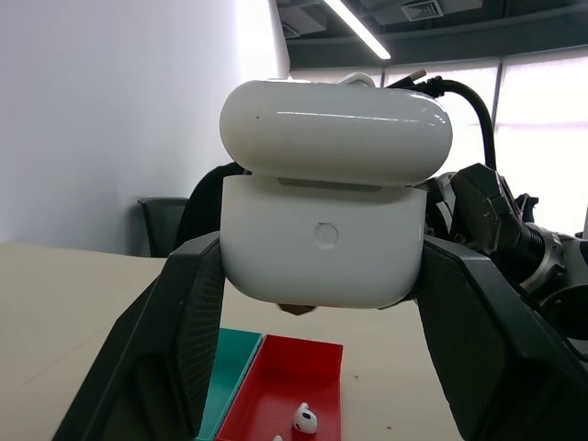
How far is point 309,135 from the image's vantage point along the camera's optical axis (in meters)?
0.074

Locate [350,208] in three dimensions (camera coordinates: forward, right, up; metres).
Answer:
(0.086, 0.013, 0.003)

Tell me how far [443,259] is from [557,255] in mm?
212

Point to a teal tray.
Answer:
[237,353]

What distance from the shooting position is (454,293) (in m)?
0.075

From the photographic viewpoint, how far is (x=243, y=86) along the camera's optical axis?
0.078 m

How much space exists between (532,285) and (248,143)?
9.57 inches

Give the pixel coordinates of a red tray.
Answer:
(277, 387)

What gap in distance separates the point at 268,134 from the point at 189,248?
0.108 feet

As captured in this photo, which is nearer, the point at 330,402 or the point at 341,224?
the point at 341,224

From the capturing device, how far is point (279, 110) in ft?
0.242

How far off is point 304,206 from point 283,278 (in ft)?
0.060

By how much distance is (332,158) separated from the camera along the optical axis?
0.076 m

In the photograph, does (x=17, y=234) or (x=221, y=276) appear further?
(x=17, y=234)

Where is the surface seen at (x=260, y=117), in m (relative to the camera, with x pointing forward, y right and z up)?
(0.074, -0.007, 0.021)

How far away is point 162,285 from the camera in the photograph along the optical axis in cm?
6.9

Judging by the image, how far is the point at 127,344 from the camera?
0.200 ft

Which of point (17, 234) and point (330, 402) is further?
point (17, 234)

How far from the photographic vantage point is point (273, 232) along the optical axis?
86 mm
